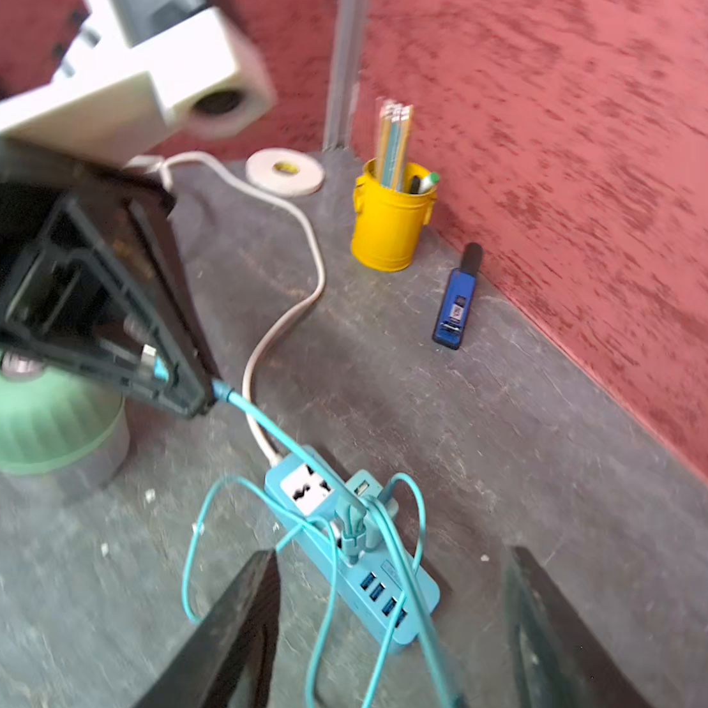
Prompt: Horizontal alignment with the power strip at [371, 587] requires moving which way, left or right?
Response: Left

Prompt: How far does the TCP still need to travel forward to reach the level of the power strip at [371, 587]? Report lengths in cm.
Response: Roughly 14.1 centimetres

